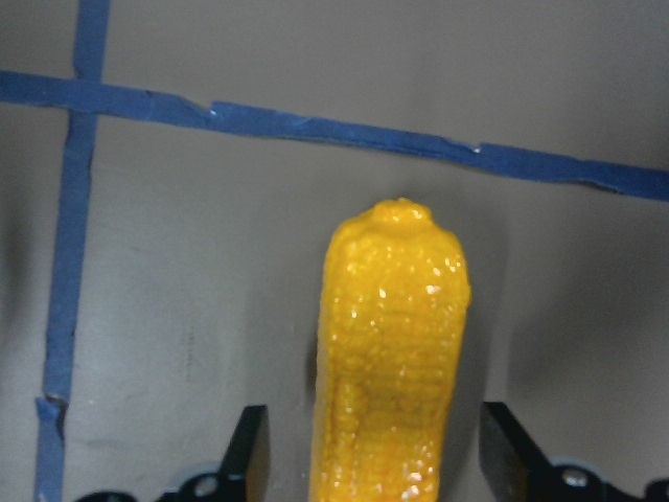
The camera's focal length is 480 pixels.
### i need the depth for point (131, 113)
The camera is 15.8 cm from point (131, 113).

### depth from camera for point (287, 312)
About 16.6 cm.

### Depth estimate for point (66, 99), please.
The depth is 15.7 cm.

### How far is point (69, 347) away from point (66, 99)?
My estimate is 8.4 cm.

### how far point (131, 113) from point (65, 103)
Around 2.2 cm.

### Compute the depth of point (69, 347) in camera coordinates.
It's about 16.8 cm away.

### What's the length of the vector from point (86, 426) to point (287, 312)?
Best guess: 8.3 cm.

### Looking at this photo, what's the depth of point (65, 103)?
15.8 cm from the camera.

